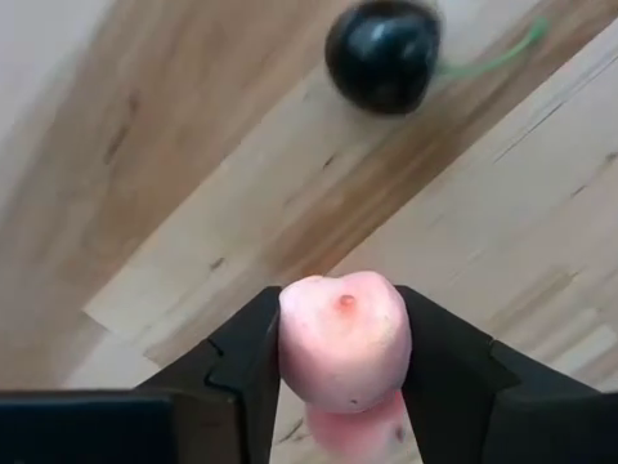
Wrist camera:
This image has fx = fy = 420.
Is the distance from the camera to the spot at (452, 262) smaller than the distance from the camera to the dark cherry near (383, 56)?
no

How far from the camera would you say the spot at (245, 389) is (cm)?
about 6 centimetres

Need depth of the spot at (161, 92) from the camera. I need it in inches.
about 4 inches

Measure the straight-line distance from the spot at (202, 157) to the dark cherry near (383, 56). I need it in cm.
about 5 centimetres

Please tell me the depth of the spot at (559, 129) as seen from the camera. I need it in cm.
about 11 centimetres

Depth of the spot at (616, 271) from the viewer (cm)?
about 13 centimetres

